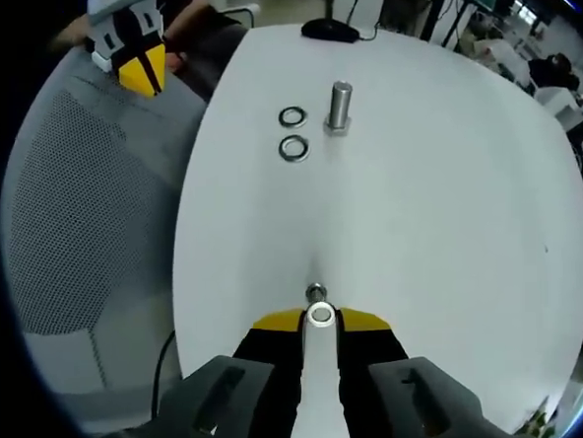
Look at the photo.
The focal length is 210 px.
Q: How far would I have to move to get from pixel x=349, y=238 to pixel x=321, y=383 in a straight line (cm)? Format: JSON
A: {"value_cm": 16.3}
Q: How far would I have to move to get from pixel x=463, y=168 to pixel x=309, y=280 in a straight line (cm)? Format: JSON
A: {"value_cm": 25.3}
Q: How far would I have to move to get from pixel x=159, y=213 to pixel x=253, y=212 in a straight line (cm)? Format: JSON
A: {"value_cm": 13.5}
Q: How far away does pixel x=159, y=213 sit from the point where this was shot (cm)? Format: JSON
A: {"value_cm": 23.4}
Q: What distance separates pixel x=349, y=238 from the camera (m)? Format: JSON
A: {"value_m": 0.204}
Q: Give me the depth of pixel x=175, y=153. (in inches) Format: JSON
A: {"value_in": 9.7}
